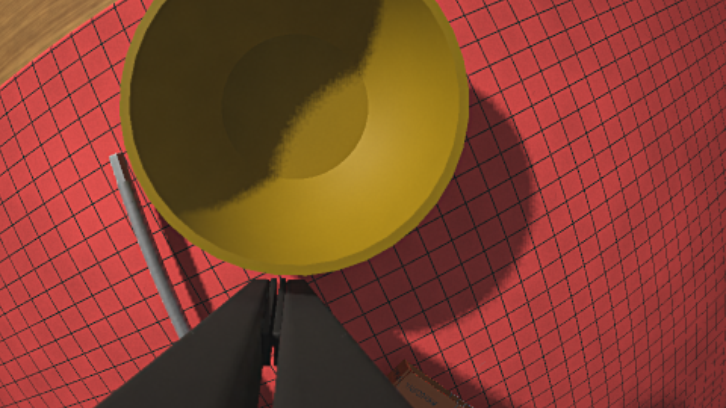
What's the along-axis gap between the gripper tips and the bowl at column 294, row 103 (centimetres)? approx. 0.6 cm
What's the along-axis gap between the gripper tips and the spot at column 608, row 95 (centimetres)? approx. 1.0 cm
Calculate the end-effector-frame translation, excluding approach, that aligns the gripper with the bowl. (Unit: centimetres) right: 0.6 cm and up: 6.4 cm
